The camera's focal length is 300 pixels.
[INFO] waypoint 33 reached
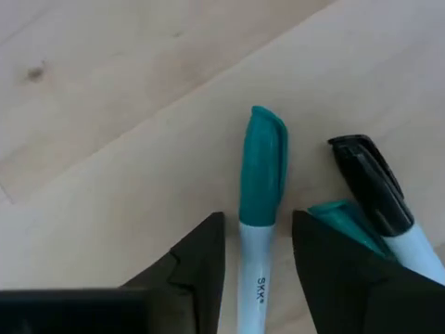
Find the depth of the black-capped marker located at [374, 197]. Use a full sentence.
From the viewpoint of this photo, the black-capped marker located at [374, 197] is 95 millimeters away.
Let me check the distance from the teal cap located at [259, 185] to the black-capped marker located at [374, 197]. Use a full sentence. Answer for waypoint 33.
The segment joining the teal cap located at [259, 185] and the black-capped marker located at [374, 197] has a length of 37 millimeters.
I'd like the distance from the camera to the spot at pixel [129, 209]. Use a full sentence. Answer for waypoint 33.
Measured from the camera, the spot at pixel [129, 209] is 113 millimeters away.
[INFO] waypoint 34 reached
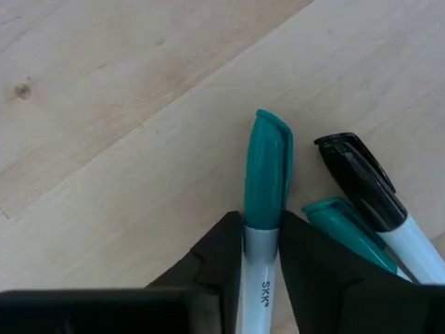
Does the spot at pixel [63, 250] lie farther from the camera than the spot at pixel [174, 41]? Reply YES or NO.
YES
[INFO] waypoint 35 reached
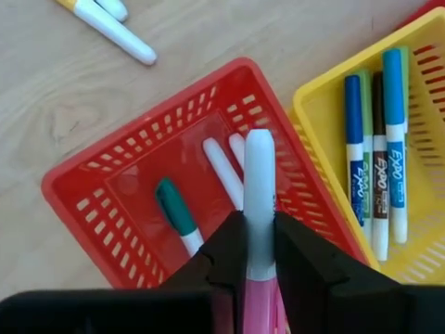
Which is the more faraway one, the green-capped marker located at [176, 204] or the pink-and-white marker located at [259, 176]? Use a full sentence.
Between the green-capped marker located at [176, 204] and the pink-and-white marker located at [259, 176], the object deeper in the scene is the green-capped marker.
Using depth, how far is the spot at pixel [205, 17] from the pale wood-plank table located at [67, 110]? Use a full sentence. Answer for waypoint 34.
The distance of the spot at pixel [205, 17] from the pale wood-plank table located at [67, 110] is about 58 millimeters.
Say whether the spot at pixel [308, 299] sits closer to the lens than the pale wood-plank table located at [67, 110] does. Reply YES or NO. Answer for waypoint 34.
YES
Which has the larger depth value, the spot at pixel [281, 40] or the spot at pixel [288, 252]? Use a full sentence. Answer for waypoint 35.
Given the spot at pixel [281, 40] and the spot at pixel [288, 252], the farther one from the lens is the spot at pixel [281, 40].
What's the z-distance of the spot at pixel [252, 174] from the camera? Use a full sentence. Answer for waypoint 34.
The spot at pixel [252, 174] appears at a camera distance of 96 millimeters.
